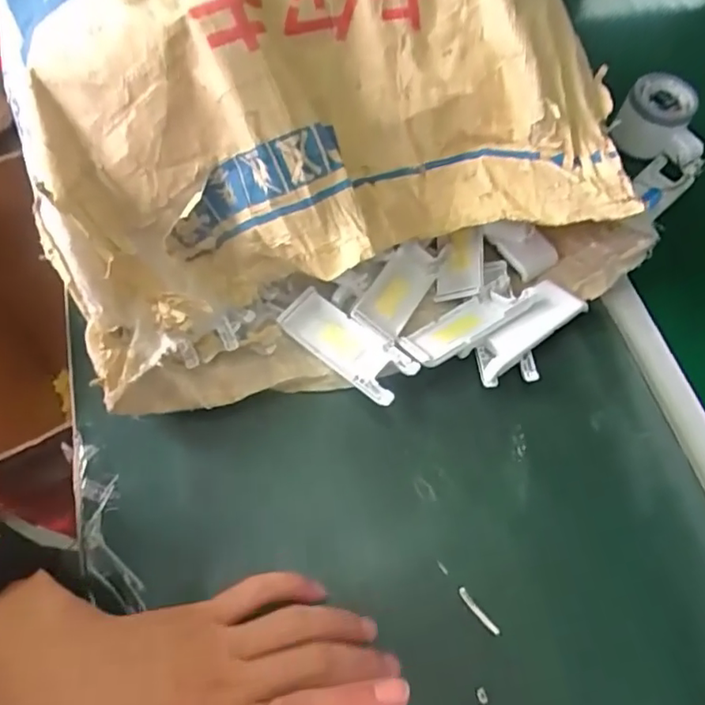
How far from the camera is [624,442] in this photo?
40.7cm

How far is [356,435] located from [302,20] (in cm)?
27.5

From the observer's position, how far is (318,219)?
37.2cm

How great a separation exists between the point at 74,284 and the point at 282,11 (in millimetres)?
214

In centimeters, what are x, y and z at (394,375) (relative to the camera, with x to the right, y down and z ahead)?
(3.1, 1.6, 42.1)

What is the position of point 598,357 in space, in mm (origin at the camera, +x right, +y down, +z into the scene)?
(182, 4, 427)

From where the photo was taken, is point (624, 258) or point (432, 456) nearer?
point (432, 456)

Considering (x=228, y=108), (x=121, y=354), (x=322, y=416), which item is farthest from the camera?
(x=322, y=416)

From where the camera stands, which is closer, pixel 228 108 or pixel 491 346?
pixel 228 108

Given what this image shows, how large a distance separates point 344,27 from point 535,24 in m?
0.123

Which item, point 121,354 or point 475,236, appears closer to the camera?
point 121,354

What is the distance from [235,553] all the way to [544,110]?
0.350 m

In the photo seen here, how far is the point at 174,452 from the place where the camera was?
1.317ft

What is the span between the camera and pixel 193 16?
0.323 m

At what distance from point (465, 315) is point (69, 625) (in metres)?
0.316

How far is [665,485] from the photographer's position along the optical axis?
390mm

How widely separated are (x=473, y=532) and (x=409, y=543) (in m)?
0.042

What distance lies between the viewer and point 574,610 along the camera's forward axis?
1.179 feet

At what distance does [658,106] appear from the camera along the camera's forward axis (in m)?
0.508

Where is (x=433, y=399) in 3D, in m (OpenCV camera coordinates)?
(0.059, 0.034, 0.418)

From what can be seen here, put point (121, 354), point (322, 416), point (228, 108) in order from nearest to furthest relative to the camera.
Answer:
point (228, 108)
point (121, 354)
point (322, 416)

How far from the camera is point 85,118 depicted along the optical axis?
361mm

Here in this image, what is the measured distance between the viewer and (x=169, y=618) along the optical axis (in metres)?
0.297
